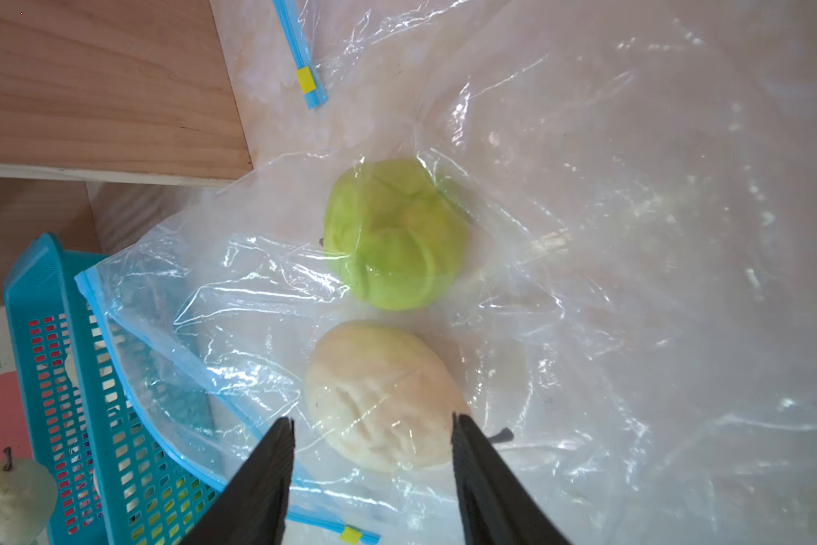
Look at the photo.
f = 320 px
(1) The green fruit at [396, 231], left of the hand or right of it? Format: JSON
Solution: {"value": "right"}
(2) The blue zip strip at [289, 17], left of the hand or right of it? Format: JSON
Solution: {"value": "left"}
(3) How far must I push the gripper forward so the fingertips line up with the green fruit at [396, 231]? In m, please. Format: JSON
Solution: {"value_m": 0.059}
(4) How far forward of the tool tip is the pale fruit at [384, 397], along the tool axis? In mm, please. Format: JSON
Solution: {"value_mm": 40}
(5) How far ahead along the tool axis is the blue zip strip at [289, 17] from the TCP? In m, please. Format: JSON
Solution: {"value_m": 0.179}
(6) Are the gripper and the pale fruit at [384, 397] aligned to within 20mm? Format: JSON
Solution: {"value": false}
